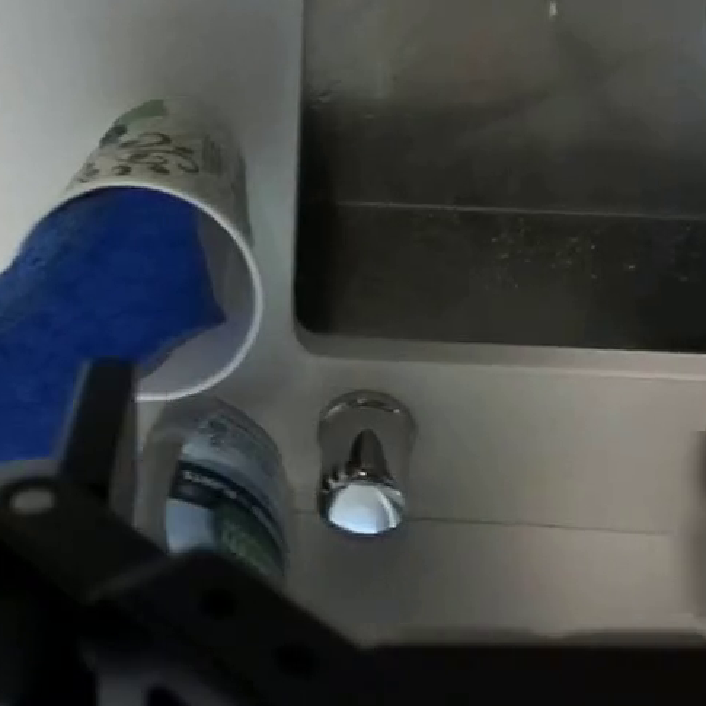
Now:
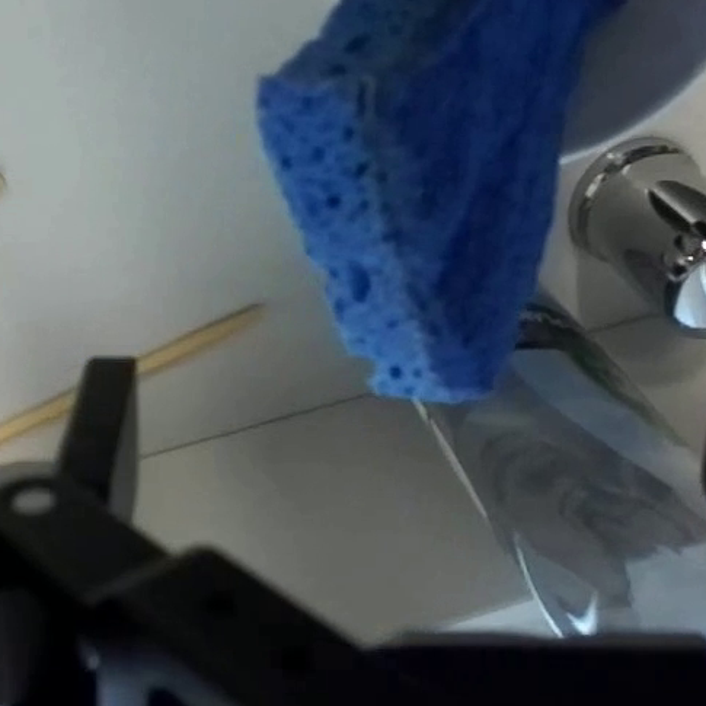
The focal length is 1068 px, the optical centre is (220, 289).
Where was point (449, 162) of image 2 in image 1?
out of view
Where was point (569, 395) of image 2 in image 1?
[185, 537]
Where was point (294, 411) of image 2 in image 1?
hidden
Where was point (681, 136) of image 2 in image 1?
[407, 401]
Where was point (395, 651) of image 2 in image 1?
on the gripper
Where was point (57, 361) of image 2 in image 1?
out of view
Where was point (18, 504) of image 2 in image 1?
on the gripper
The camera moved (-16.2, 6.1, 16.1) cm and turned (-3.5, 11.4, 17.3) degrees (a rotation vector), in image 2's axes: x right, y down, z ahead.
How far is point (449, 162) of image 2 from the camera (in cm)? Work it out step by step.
Match in image 1: out of view, so can't triangulate
Depth ≈ 15.1 cm
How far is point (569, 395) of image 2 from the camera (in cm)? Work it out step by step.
Match in image 1: (185, 537)
Lens distortion: small
Corrected for the turn = (185, 537) rotated by (3.5, -11.4, -17.3) degrees = (40, 505)
Disparity in x = 40 - 569 = -529 px
Pixels from centre = 40 - 220 = -180 px
Depth = (focal length × move right - pixels from centre × move ahead) / disparity = (1068 × (-16.2) - (-180) × 16.1) / (-529) = (-17301.6 - (-2898)) / (-529) = -14403.6 / (-529) = 27.2 cm
